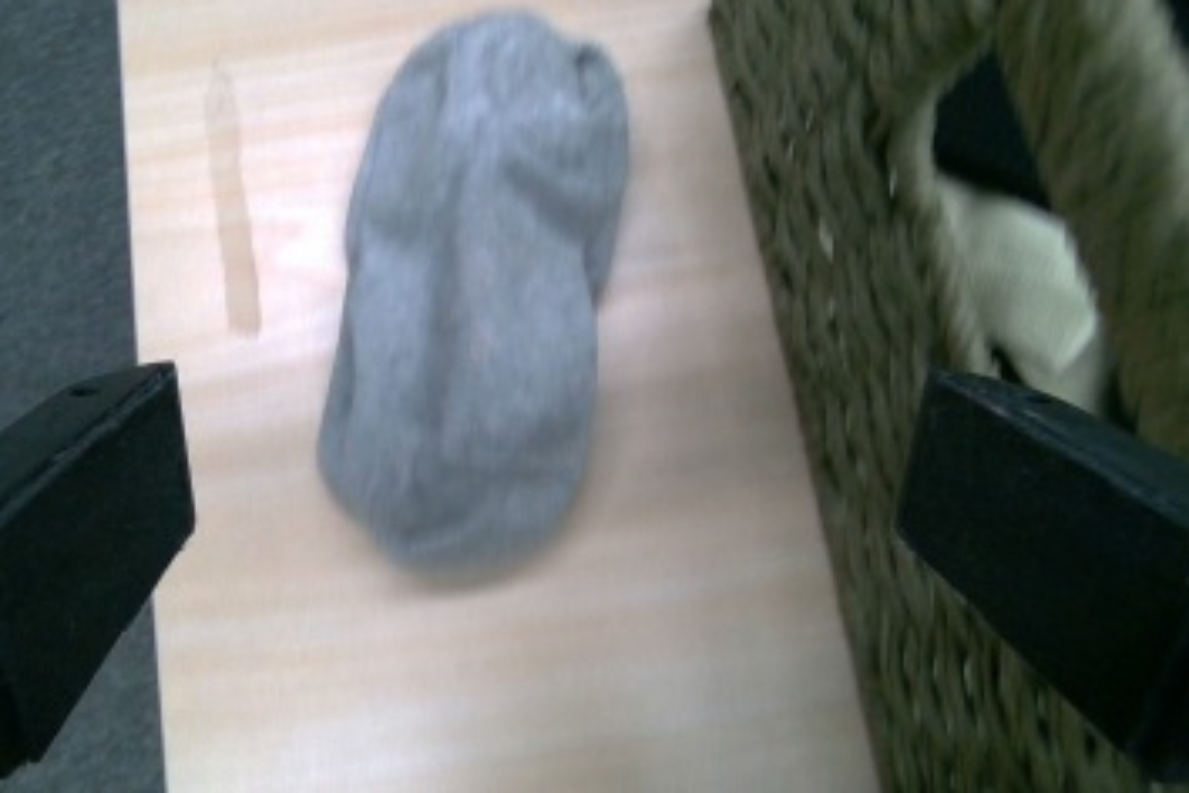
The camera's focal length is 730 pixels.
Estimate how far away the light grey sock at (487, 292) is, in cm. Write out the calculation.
Actual size ≈ 6.8 cm
Edge pixels: (350, 273), (593, 307)
Size in the image = sqrt((593 - 350)^2 + (307 - 273)^2) = 245 px
Distance from the camera = focal length * actual size / size in the image = 730 * 6.8 / 245 = 20.3 cm
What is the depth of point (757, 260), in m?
0.207
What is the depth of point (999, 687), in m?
0.130
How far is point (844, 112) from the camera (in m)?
0.153
